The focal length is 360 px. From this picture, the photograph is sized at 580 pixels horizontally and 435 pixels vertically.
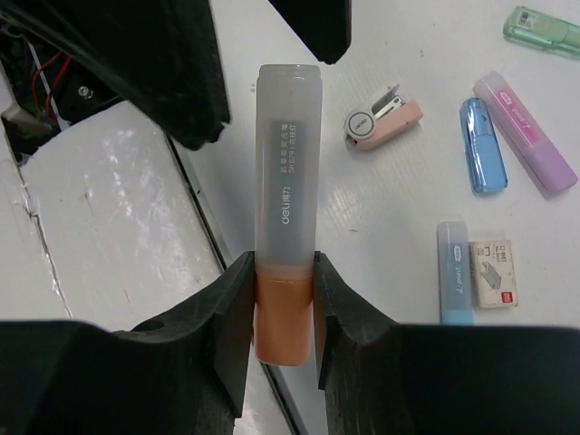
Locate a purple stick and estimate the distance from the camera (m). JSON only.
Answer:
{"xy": [525, 131], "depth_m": 0.297}

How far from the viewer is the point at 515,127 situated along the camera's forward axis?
30.0 centimetres

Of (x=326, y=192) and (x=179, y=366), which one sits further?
(x=326, y=192)

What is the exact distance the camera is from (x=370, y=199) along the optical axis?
0.32 m

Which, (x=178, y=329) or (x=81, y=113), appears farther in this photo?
(x=81, y=113)

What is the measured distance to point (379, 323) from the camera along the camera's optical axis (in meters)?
0.08

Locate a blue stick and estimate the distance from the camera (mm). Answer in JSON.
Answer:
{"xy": [480, 159], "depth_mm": 300}

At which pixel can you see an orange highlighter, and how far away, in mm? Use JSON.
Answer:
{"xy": [287, 181], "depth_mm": 128}

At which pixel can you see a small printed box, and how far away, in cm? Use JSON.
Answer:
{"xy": [496, 284], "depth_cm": 28.3}

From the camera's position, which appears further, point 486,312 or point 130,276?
point 130,276

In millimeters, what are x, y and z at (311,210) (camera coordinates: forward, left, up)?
(133, -5, 2)

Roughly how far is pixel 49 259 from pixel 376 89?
345 mm

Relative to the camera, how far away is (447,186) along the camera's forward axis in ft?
1.02

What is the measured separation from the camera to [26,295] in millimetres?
330

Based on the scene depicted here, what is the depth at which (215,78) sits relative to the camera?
74 millimetres

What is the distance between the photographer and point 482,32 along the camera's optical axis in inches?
12.85

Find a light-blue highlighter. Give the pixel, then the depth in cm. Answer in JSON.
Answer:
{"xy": [455, 282], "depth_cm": 28.7}

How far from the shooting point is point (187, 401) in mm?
62

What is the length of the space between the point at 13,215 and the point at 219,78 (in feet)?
1.22

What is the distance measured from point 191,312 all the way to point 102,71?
0.06m

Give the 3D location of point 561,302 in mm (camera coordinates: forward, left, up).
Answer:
(292, -219, -73)

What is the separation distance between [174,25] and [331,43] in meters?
0.09

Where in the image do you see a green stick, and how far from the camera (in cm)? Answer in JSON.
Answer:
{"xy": [544, 25], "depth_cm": 31.1}
